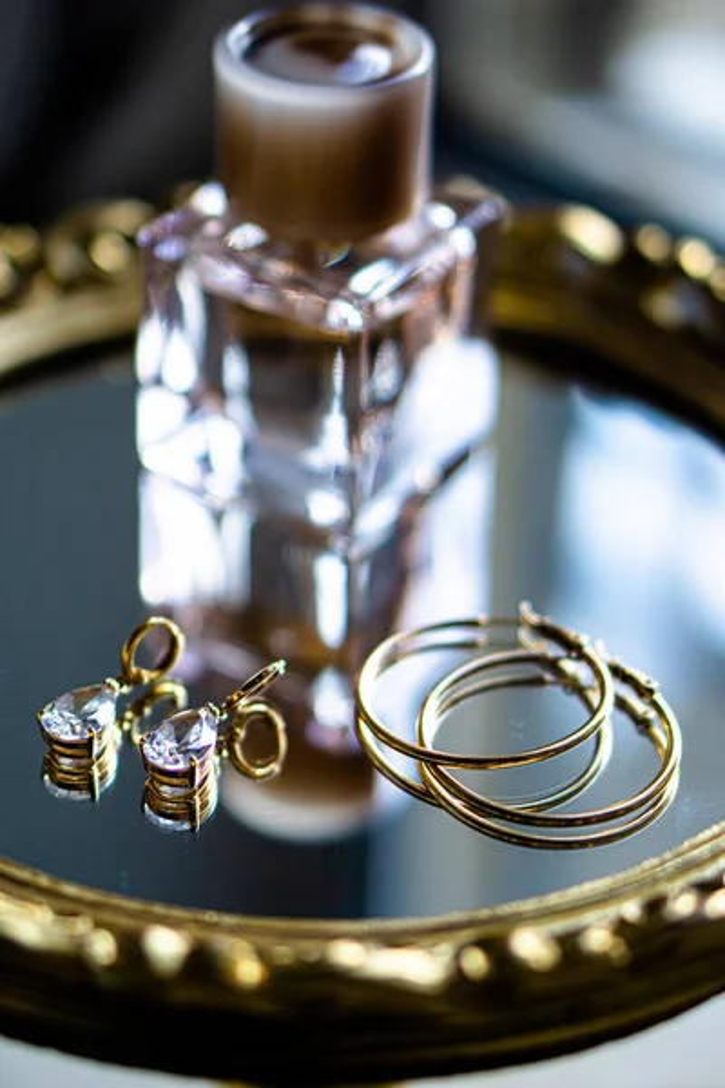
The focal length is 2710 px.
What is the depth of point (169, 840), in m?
0.292
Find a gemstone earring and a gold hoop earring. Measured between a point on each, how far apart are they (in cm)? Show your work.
Gemstone earring: at (202, 746), depth ≈ 29.6 cm
Gold hoop earring: at (513, 813), depth ≈ 29.4 cm
Gap across the image ≈ 3.5 cm
Depth gap = 29.6 - 29.4 = 0.2 cm
Total distance = sqrt(gap across the image^2 + depth gap^2) = sqrt(3.5^2 + 0.2^2) = 3.5 cm
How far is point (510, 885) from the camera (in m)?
0.288
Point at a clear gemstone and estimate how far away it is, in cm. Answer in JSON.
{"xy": [80, 713], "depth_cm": 30.0}
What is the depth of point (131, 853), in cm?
29.0
